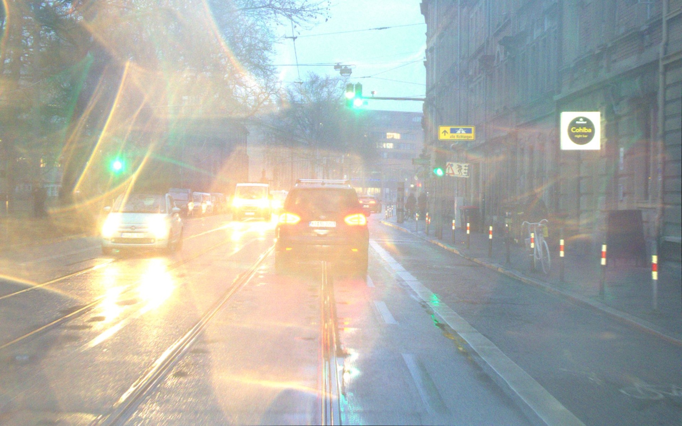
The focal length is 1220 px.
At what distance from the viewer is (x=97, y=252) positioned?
28.6 meters

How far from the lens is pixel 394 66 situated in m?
45.1

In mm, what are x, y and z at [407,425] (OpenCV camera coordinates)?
(456, 1433, 8089)

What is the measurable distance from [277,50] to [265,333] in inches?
2085

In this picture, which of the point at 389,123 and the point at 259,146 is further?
the point at 389,123

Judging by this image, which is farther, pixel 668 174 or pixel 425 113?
pixel 425 113

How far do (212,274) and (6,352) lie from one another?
35.9 ft

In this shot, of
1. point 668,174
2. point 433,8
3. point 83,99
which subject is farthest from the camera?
point 433,8

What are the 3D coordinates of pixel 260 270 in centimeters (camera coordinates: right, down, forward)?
(-148, 115, 2286)

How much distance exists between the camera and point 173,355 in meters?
11.5

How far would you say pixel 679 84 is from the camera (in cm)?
2382

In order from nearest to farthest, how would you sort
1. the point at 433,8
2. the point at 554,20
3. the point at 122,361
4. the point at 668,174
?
1. the point at 122,361
2. the point at 668,174
3. the point at 554,20
4. the point at 433,8

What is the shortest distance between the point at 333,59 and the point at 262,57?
18477 millimetres

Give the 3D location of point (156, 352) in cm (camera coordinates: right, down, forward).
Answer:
(-173, 136, 1157)

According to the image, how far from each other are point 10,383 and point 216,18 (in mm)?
32261

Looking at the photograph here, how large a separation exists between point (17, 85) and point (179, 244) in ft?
116

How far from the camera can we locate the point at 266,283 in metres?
22.7

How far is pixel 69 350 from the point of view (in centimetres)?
1145

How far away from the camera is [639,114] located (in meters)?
26.9

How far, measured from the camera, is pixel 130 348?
11771 millimetres

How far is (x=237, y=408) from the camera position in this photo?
342 inches

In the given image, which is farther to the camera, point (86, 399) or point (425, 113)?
point (425, 113)

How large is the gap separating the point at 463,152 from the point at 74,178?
676 inches
